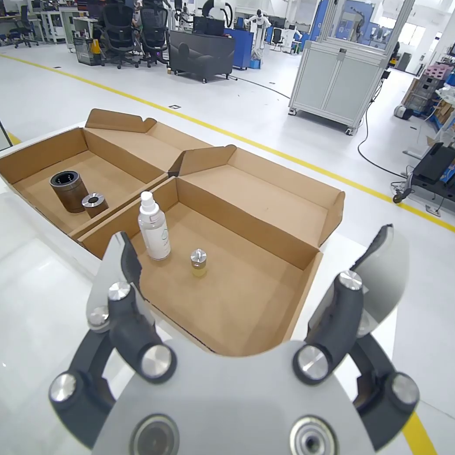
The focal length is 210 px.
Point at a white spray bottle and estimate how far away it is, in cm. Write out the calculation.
Location: (154, 229)
Edge pixels: (140, 229), (166, 222)
Apparent span = √((166 - 140)² + (229 - 222)²) = 27 px
Physical span ≈ 4.0 cm
Distance from the camera = focal length × physical span / apparent span = 210 × 4.0 / 27 = 31.1 cm
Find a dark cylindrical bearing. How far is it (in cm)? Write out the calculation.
Location: (66, 192)
Edge pixels: (60, 172), (83, 211)
Apparent span = √((83 - 60)² + (211 - 172)²) = 45 px
Physical span ≈ 8.5 cm
Distance from the camera = focal length × physical span / apparent span = 210 × 8.5 / 45 = 39.7 cm
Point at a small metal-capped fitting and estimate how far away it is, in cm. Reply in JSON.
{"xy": [198, 261], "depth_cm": 33.7}
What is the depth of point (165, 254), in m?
0.375
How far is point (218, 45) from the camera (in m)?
2.828
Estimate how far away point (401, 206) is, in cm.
162.8
